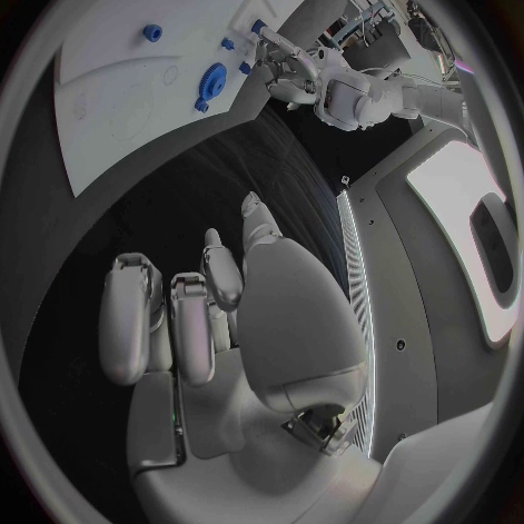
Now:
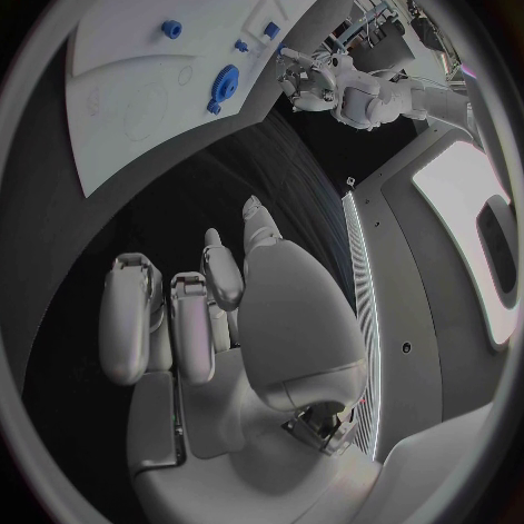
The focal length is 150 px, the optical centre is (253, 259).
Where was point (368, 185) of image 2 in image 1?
[363, 183]
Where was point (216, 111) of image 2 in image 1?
[204, 109]
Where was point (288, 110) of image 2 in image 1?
[283, 108]
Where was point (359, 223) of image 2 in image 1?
[354, 221]
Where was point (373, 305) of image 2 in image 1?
[367, 305]
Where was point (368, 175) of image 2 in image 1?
[363, 173]
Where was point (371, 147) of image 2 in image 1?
[365, 146]
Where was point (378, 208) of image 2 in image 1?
[373, 207]
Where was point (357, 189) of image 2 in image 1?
[352, 188]
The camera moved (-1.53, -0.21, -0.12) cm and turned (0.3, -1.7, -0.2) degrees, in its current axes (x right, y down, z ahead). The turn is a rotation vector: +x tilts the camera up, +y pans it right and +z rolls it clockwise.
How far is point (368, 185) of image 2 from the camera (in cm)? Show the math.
In image 1: (363, 183)
Lens distortion: too large to triangulate
Depth by eye ≈ 220.8 cm
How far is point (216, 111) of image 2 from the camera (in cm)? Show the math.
In image 1: (204, 109)
Lens distortion: too large to triangulate
Depth by eye ≈ 21.7 cm
